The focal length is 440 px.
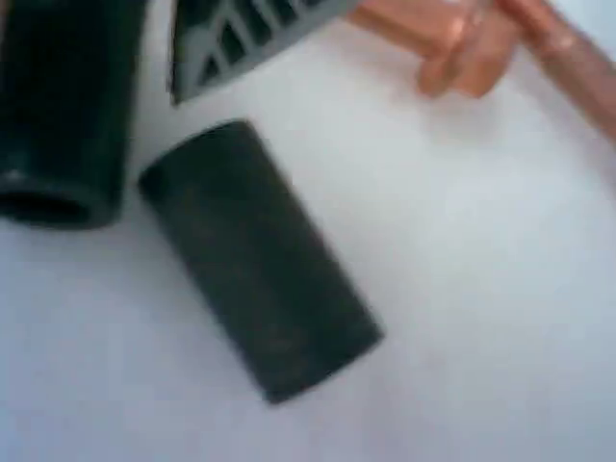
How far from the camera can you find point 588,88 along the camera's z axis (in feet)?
0.413

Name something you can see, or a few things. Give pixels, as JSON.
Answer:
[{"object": "sleeve", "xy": [255, 261]}]

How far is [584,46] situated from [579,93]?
0.51 inches

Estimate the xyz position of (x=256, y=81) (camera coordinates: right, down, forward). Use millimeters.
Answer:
(-16, -49, 151)

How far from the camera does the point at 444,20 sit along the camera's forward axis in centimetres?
12.0

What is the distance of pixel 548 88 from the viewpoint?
133 millimetres

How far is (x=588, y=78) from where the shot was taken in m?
0.125

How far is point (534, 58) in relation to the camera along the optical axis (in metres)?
0.130

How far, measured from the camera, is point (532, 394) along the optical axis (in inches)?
6.30

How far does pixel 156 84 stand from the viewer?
157 millimetres

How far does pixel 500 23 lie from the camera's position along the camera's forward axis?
0.395 feet

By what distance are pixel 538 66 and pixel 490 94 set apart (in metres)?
0.015

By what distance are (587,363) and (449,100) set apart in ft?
0.342

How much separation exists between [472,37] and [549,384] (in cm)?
12.3

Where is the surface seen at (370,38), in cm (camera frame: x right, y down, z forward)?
(2.2, -5.9, 14.0)
